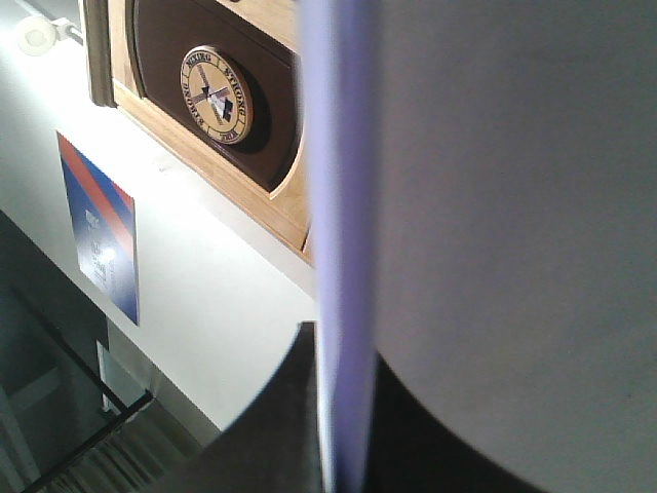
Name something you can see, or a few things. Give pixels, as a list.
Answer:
- wall poster (98, 235)

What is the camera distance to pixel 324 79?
73 millimetres

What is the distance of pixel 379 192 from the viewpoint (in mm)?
496

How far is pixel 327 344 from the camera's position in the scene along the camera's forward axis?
105mm

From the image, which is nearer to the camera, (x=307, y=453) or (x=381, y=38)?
(x=307, y=453)

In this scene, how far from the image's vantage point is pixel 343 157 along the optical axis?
0.076 meters

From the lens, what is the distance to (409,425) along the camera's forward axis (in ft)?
0.247

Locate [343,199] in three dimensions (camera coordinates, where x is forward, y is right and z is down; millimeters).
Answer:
(71, 2, -4)

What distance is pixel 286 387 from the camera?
8.6 centimetres

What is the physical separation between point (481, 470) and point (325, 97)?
0.175 feet

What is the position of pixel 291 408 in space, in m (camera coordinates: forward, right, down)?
(0.079, -0.006, 0.027)

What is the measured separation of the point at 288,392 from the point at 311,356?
0.044 feet

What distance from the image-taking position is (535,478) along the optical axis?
556 mm

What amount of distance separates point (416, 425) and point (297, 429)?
17 mm

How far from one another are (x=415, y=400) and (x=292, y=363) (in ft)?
0.077

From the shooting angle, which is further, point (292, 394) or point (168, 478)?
point (292, 394)

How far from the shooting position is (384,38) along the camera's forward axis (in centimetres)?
41.5
